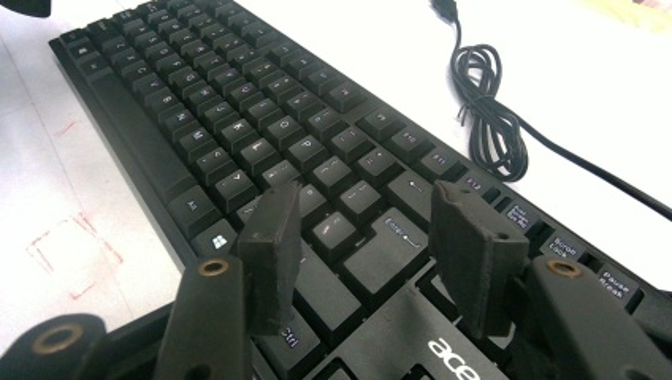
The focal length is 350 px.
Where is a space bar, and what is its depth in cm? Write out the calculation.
Location: (168, 176)
Edge pixels: (126, 145), (153, 125)
Span in pixels = √((153 - 126)² + (145 - 125)²) = 34 px
Physical span ≈ 1.7 cm
Distance = focal length · physical span / span in pixels = 350 · 1.7 / 34 = 17.5 cm
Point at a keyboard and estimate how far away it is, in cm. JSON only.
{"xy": [232, 116], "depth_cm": 18.2}
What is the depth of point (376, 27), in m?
0.27
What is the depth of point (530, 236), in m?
0.14
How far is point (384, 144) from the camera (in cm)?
17.0
